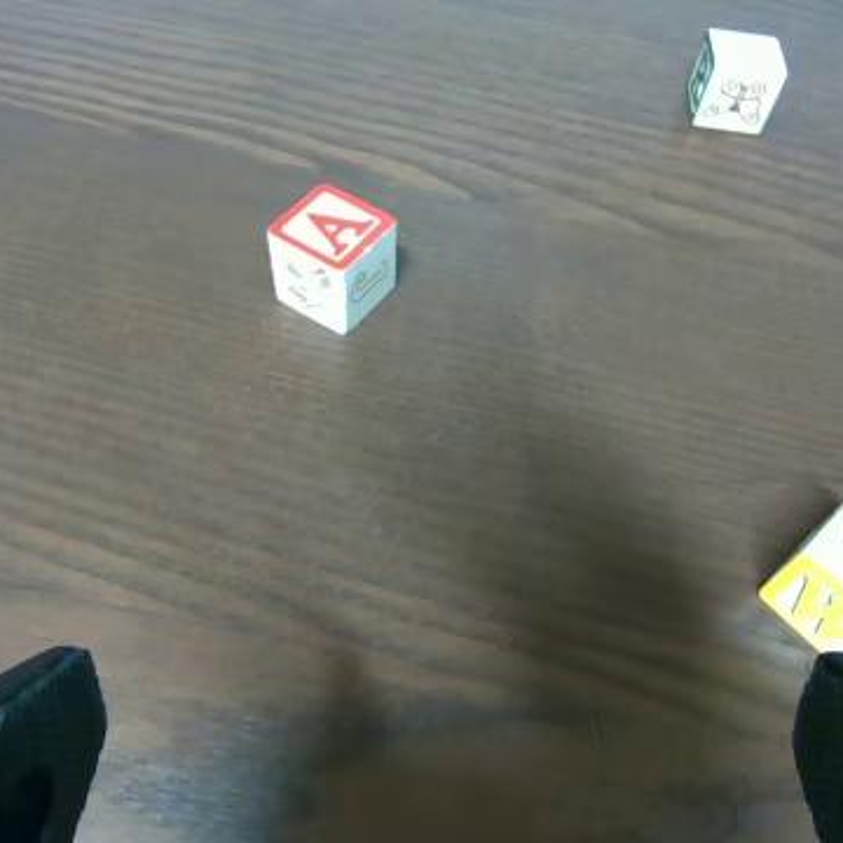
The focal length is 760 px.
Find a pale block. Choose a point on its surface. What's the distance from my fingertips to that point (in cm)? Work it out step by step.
Where the fingertips would meet: at (437, 692), depth ≈ 9.5 cm
Pale block: at (736, 80), depth ≈ 31.1 cm
Ahead = object depth - fingertip depth = 31.1 - 9.5 = 21.6 cm
Right of the fingertips ≈ 12.1 cm
Down from the fingertips ≈ -17.4 cm
Total distance = √(ahead² + right² + down²) = √(21.6² + 12.1² + (-17.4)²) = 30.3 cm
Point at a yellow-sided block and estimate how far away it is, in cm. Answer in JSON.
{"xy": [804, 595], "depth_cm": 19.5}
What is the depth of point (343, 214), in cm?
23.8
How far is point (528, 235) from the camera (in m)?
0.284
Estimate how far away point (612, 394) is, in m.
0.246
